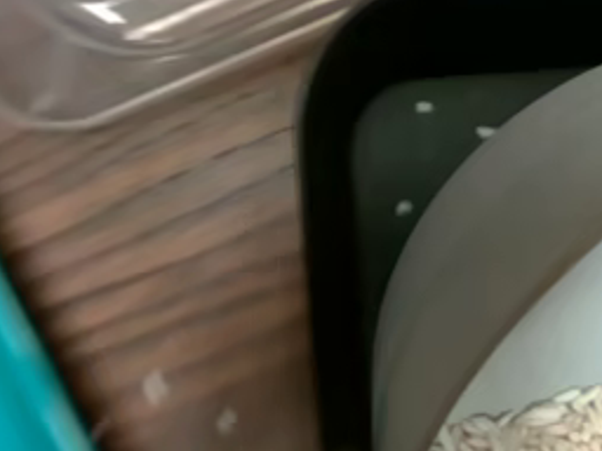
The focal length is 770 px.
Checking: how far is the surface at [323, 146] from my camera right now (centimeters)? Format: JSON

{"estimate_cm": 16.4}

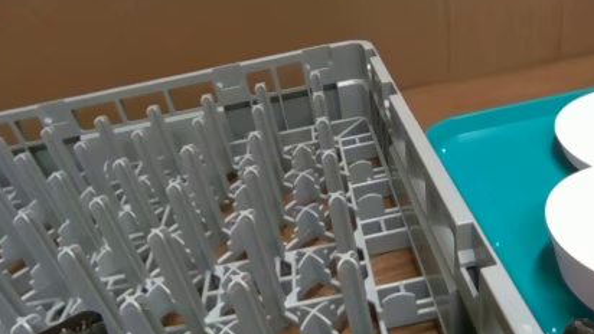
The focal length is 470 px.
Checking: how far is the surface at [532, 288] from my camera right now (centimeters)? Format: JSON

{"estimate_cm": 28.6}

